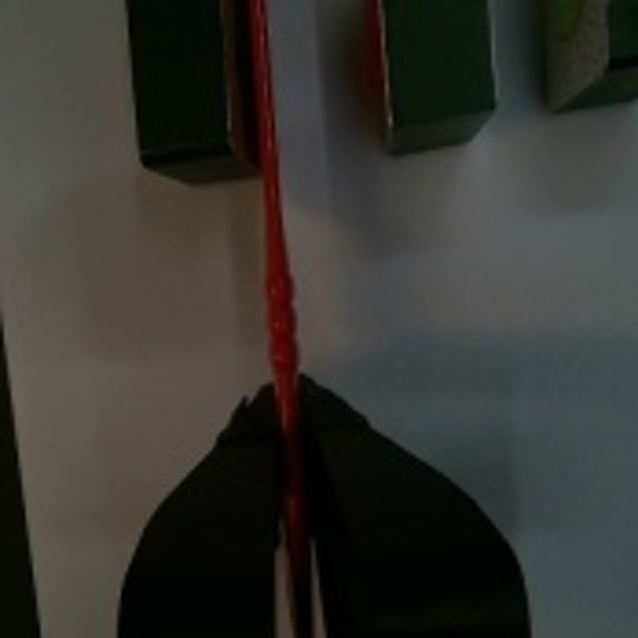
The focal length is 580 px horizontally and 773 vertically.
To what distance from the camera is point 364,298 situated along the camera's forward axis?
0.153 metres

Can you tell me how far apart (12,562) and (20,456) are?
0.027m

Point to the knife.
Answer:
(265, 177)

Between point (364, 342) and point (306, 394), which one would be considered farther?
point (364, 342)

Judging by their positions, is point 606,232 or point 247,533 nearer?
point 247,533

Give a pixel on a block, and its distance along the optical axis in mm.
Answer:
(185,49), 118 mm

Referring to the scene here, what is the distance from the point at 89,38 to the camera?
15.7 centimetres

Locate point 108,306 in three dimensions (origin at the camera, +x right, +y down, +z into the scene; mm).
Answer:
(-61, -3, 162)

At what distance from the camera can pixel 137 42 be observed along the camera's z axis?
0.120 meters

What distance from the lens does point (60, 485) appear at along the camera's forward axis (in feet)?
0.552

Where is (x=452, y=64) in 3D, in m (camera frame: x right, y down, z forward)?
(0.025, -0.036, 0.113)

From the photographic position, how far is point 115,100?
0.157 meters

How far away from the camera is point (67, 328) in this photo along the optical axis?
0.164 metres

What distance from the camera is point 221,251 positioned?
15.7 cm

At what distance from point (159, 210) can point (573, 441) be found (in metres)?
0.118

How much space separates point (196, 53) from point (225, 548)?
7.7cm

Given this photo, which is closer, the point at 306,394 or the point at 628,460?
the point at 306,394

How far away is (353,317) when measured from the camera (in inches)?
6.05
